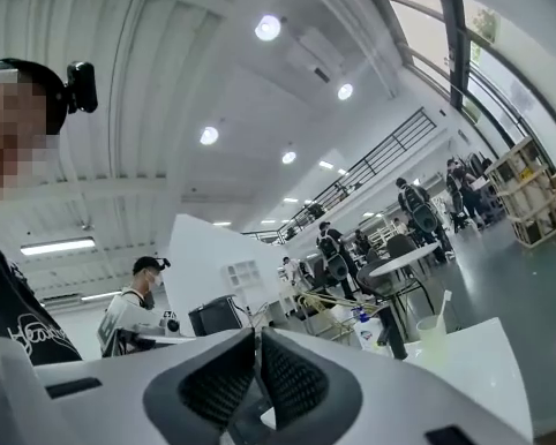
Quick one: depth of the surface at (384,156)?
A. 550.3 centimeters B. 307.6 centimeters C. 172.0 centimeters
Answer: A. 550.3 centimeters
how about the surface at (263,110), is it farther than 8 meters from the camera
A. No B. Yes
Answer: A. No
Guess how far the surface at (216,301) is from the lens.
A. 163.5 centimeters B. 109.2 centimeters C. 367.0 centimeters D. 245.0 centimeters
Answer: D. 245.0 centimeters
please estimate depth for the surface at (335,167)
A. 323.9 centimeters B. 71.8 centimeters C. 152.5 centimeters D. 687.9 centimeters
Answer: D. 687.9 centimeters
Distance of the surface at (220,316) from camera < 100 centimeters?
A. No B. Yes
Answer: A. No
